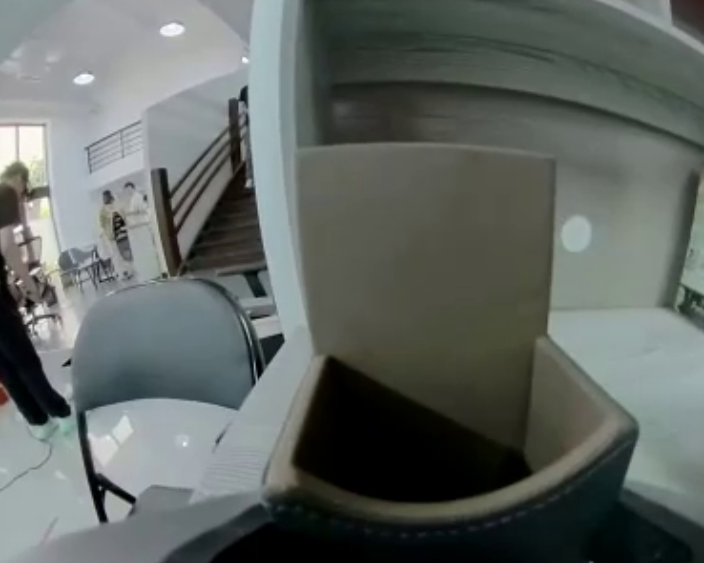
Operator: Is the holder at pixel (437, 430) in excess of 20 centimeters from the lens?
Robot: no
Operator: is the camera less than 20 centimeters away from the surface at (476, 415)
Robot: yes
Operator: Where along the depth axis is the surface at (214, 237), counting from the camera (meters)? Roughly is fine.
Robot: I'd estimate 3.85 meters.
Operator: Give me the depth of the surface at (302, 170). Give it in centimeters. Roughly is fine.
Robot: 13 centimeters from the camera.
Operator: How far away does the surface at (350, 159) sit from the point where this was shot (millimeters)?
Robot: Depth: 120 millimeters.
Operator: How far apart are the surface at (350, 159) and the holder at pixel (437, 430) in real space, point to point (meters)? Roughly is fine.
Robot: Straight line: 0.12 meters.
